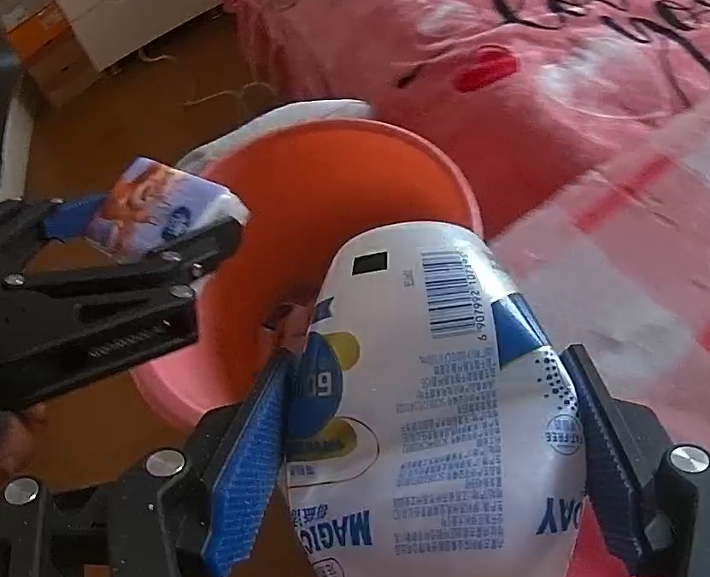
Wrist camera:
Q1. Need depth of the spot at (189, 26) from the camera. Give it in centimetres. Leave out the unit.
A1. 151.9

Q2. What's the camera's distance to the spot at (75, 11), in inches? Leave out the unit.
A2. 50.0

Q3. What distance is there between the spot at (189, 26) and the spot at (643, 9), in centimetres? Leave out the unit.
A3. 152.7

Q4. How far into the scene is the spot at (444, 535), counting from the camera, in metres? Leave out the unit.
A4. 0.084

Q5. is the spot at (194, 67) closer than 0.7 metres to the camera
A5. No

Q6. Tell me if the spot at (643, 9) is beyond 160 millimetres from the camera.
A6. Yes

